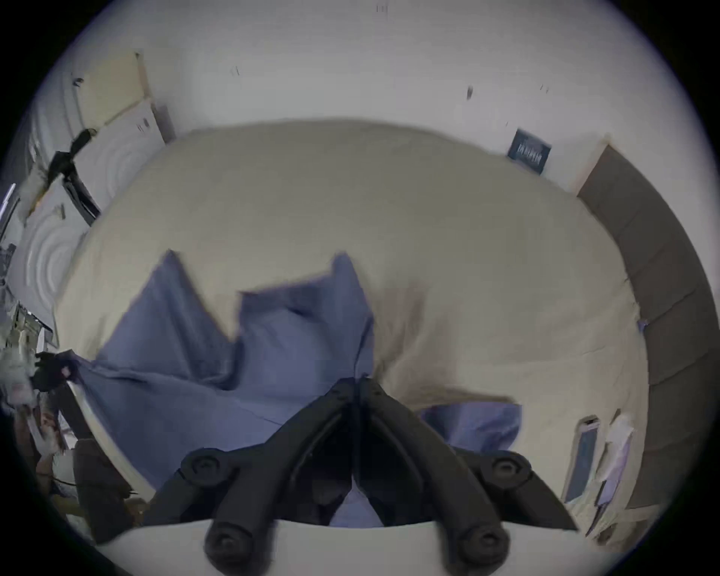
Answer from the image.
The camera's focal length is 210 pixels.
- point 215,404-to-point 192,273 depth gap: 7.5 centimeters.
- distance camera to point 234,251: 27.9 centimeters.
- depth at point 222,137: 57.5 centimeters.
